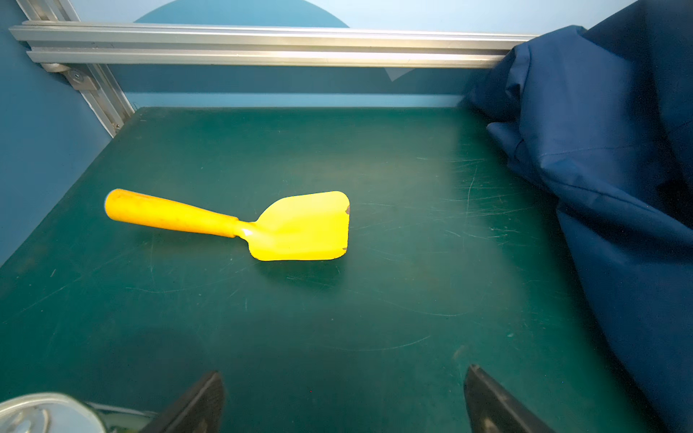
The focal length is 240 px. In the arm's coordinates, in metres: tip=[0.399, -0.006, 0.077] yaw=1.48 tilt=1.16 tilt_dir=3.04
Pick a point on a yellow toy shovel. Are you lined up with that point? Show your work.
Yellow toy shovel: at (262, 224)
Spot straight below the gripper: (336, 404)
Offset right in the picture ≈ -0.064 m
Offset up in the picture ≈ 0.122 m
Picture right, in the arm's axes = (cos(yaw), sin(yaw)) = (cos(1.48), sin(1.48)) = (0.091, 0.996)
Picture up, in the arm's axes = (-sin(yaw), cos(yaw)) = (-0.996, 0.091)
Move = offset right · picture right + offset up · picture up = -0.064 · (0.091, 0.996) + 0.122 · (-0.996, 0.091) = (-0.127, -0.053) m
Target = tip + move = (0.399, -0.006) + (-0.127, -0.053) = (0.272, -0.059) m
Distance to move = √((-0.127)² + (-0.053)²) = 0.138 m
Lined up (within 0.02 m)? 0.138 ≥ 0.02, so no
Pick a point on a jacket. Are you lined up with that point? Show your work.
Jacket: at (614, 169)
Spot straight below the gripper: (336, 404)
Offset right in the picture ≈ 0.240 m
Offset up in the picture ≈ 0.153 m
Picture right, in the arm's axes = (cos(yaw), sin(yaw)) = (cos(1.48), sin(1.48)) = (0.091, 0.996)
Picture up, in the arm's axes = (-sin(yaw), cos(yaw)) = (-0.996, 0.091)
Move = offset right · picture right + offset up · picture up = 0.240 · (0.091, 0.996) + 0.153 · (-0.996, 0.091) = (-0.131, 0.253) m
Target = tip + move = (0.399, -0.006) + (-0.131, 0.253) = (0.268, 0.247) m
Distance to move = √((-0.131)² + 0.253²) = 0.285 m
Lined up (within 0.02 m)? 0.285 ≥ 0.02, so no
